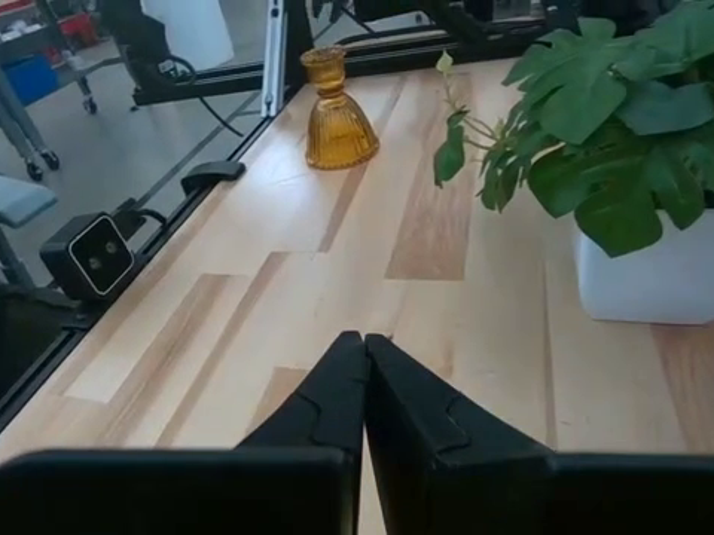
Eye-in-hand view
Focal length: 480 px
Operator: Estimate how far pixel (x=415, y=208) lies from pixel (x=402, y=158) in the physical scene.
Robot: Roughly 8.6 cm.
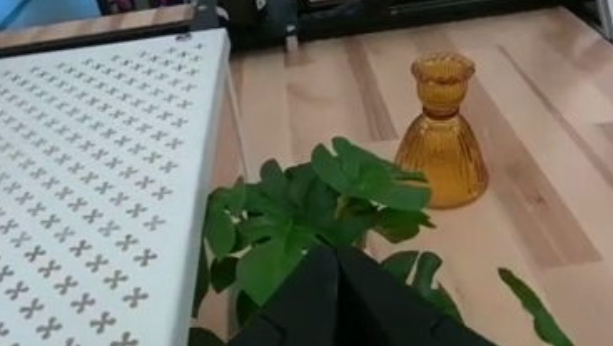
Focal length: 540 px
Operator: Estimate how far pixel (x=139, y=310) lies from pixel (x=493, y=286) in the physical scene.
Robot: Roughly 24.3 cm.
